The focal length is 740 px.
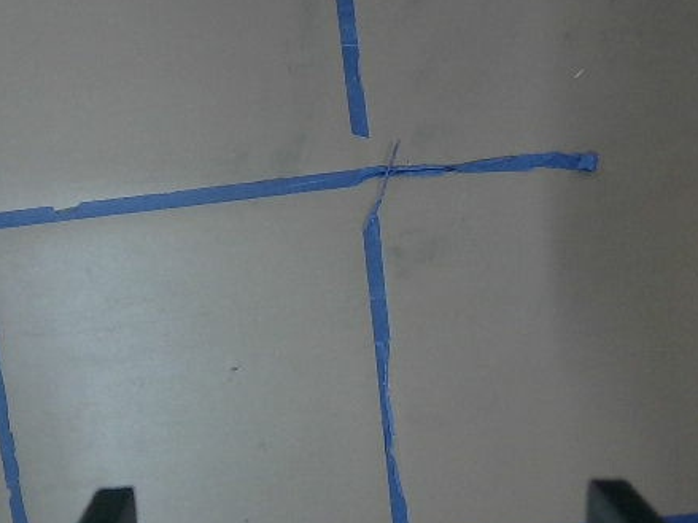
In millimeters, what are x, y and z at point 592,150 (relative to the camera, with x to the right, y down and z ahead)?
(143, -66, 445)

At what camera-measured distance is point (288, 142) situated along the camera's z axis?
0.439 m

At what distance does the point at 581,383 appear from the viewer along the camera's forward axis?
471 mm

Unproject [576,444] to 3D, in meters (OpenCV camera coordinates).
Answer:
(0.142, 0.114, 0.478)

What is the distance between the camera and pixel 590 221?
1.484 ft

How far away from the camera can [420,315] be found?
18.12 inches

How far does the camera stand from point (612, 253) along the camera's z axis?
0.456 meters

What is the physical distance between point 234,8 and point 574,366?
11.76 inches

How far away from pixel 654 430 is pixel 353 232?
0.225 m

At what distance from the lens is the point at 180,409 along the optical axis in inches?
18.41

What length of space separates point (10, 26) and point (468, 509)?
410 millimetres

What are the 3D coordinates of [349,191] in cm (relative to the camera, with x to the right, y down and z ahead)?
(0.0, -4.2, 44.5)

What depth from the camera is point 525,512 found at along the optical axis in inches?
19.10

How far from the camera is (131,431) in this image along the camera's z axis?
1.541 feet

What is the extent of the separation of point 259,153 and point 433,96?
0.108 m

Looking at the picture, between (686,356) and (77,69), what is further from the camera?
(686,356)

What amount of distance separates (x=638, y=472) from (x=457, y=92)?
26.4 cm

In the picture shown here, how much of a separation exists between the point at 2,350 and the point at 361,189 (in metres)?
0.248

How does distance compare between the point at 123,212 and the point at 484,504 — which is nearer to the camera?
the point at 123,212

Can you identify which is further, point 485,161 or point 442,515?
point 442,515

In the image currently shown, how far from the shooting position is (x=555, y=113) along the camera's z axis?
17.33 inches
